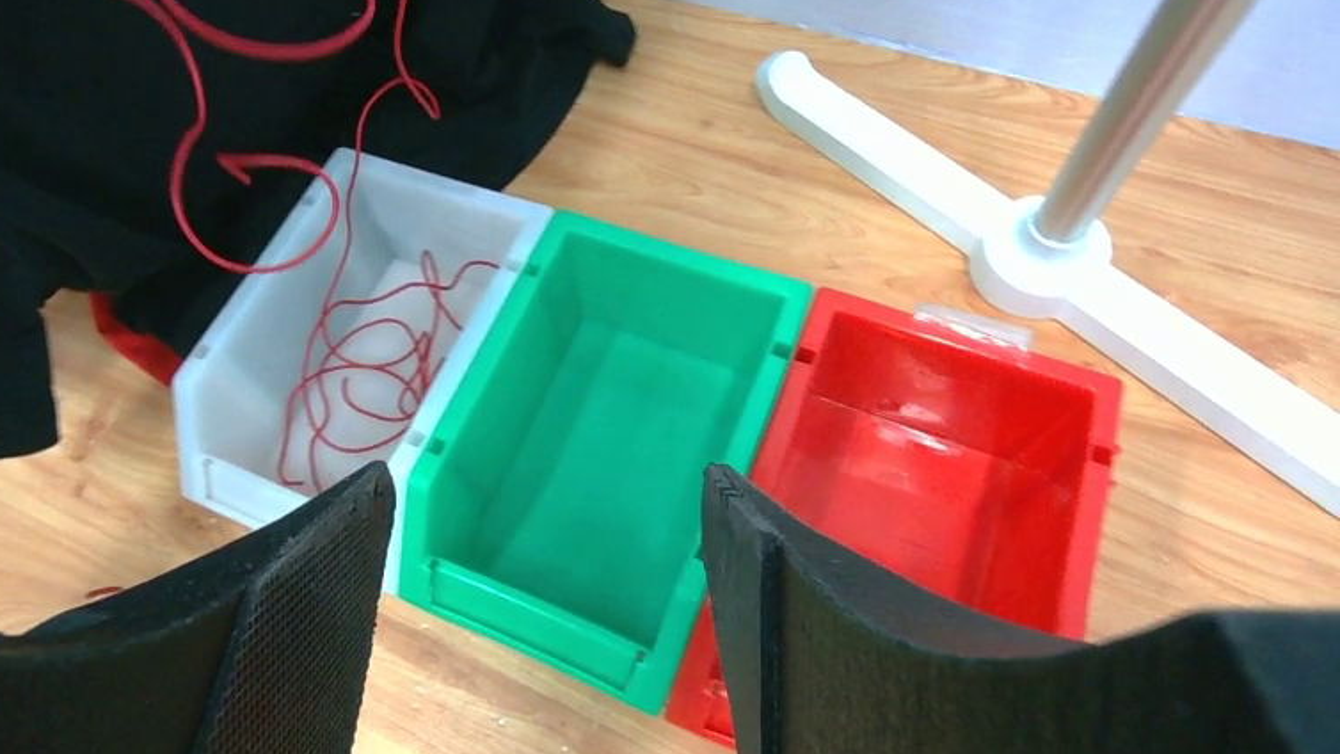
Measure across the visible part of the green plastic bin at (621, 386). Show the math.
True span ≈ 18.2 cm
Edges: (516, 648), (664, 242)
Span in pixels = √((664 − 516)² + (648 − 242)²) = 432 px
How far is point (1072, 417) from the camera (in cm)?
30.0
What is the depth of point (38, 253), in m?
0.28
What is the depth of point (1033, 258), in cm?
36.7
